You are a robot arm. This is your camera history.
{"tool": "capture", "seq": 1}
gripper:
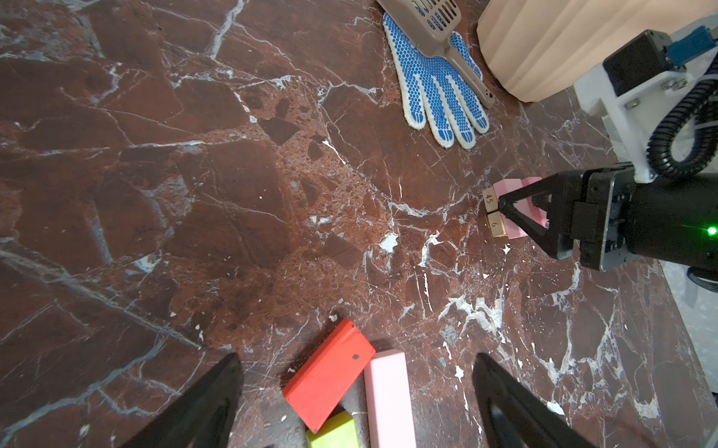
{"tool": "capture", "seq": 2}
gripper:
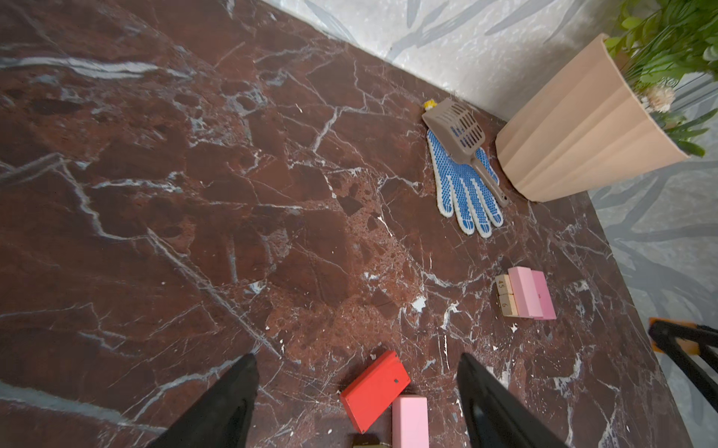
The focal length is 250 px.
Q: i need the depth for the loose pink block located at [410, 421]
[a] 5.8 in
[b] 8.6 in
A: b
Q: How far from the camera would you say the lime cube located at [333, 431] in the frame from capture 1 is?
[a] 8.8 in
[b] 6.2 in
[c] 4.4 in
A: b
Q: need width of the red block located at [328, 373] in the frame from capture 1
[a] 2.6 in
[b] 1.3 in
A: b
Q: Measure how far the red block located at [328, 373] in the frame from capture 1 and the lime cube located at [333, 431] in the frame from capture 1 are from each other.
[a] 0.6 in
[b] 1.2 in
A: b
